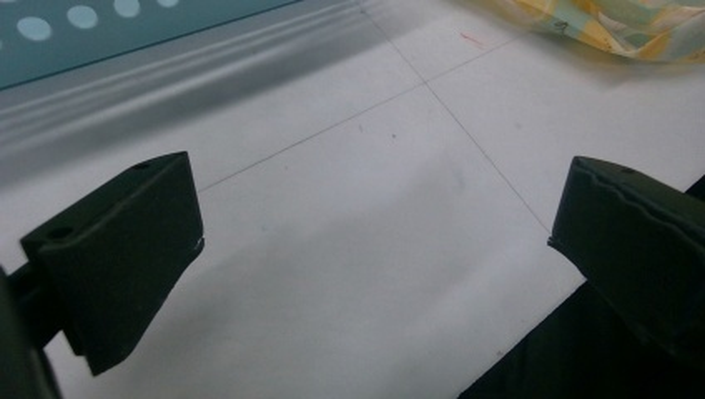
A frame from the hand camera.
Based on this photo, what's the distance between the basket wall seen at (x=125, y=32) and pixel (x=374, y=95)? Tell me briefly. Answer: 4.1 in or so.
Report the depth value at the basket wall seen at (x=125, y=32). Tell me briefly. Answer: About 5.6 in from the camera.
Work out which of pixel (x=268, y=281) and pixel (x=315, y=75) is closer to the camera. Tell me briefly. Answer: Pixel (x=268, y=281), I think.
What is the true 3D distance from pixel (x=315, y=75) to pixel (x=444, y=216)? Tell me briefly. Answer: Looks like 3.4 in.
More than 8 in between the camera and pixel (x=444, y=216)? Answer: Nope
